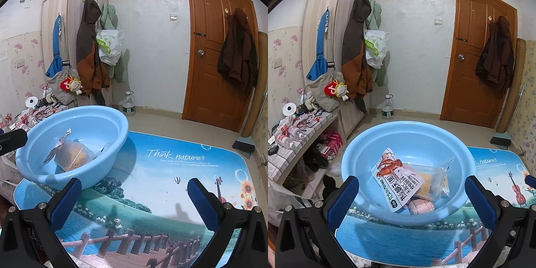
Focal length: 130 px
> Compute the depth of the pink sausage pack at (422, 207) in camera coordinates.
Roughly 7.9 inches.
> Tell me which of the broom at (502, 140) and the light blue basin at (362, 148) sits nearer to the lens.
That would be the light blue basin.
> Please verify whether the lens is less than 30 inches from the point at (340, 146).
No.
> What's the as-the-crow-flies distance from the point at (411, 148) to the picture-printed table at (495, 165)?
Best guess: 11.2 inches.
